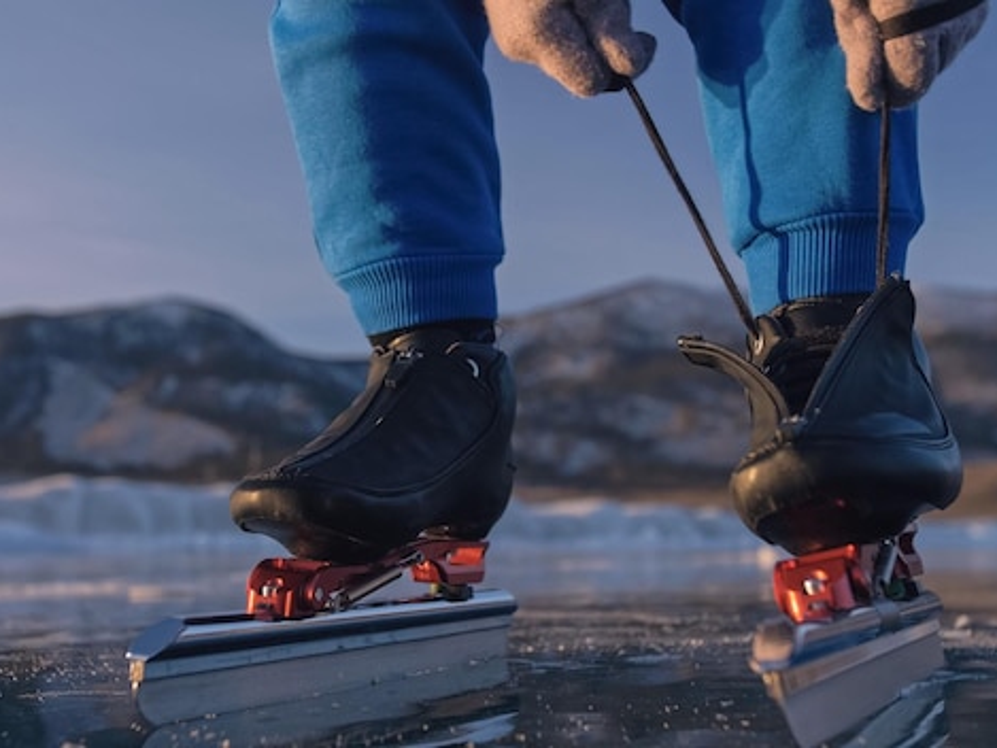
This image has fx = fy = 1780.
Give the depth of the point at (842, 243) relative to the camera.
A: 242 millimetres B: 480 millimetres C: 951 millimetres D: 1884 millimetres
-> C
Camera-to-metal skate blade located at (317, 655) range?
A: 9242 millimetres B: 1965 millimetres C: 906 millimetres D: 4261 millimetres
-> C
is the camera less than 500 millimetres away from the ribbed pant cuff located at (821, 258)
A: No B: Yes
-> A
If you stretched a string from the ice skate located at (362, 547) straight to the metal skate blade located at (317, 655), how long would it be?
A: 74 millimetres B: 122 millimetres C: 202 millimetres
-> A
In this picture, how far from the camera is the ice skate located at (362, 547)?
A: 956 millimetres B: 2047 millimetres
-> A
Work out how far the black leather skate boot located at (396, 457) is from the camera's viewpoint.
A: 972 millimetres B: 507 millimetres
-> A
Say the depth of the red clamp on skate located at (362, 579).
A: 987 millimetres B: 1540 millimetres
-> A
